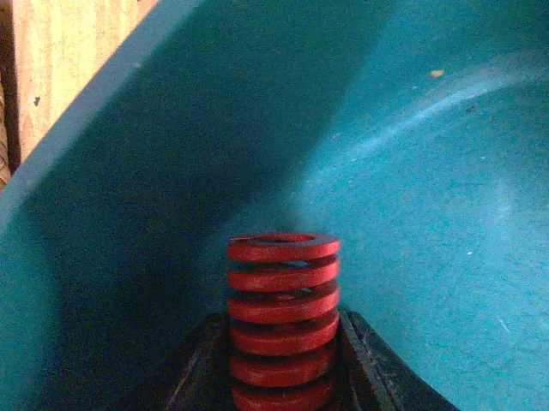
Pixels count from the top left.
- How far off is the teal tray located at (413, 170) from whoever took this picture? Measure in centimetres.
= 8.8
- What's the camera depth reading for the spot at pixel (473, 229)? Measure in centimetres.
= 8.3
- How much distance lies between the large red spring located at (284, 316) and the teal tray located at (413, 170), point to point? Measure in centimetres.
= 5.0
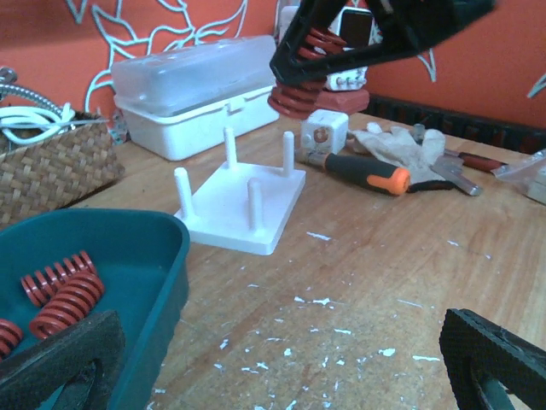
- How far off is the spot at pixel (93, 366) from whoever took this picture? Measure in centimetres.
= 8.3
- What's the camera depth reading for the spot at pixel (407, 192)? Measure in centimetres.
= 43.1
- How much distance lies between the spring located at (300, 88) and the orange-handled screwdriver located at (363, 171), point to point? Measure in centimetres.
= 25.1
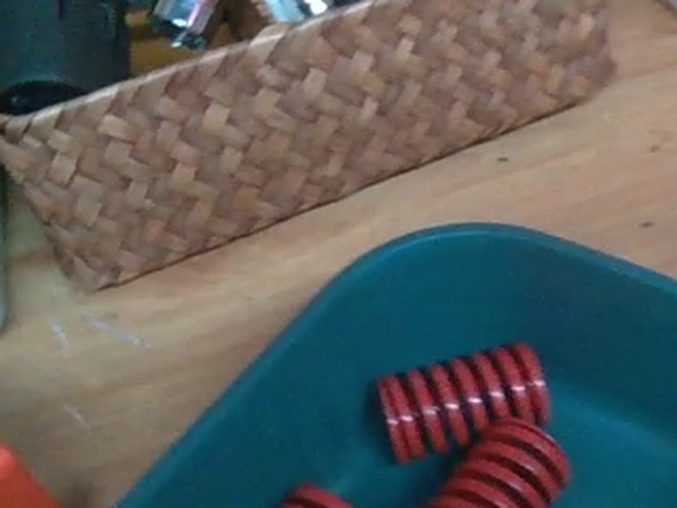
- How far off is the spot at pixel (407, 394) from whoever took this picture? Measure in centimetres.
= 26.3
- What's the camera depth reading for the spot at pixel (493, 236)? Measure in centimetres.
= 25.4
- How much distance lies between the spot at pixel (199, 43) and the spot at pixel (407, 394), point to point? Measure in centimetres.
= 16.0
